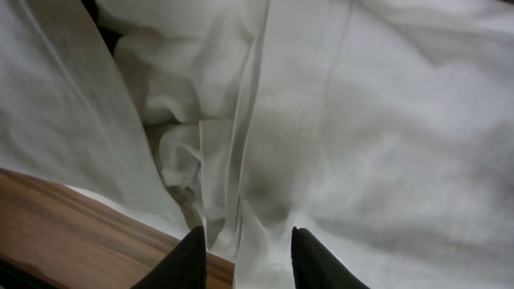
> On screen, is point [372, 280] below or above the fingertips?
Below.
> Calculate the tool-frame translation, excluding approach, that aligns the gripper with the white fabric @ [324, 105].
Right 0.029 m, up 0.041 m.
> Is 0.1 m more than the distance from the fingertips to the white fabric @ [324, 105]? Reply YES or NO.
YES.
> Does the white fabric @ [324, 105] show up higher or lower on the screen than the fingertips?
Higher.
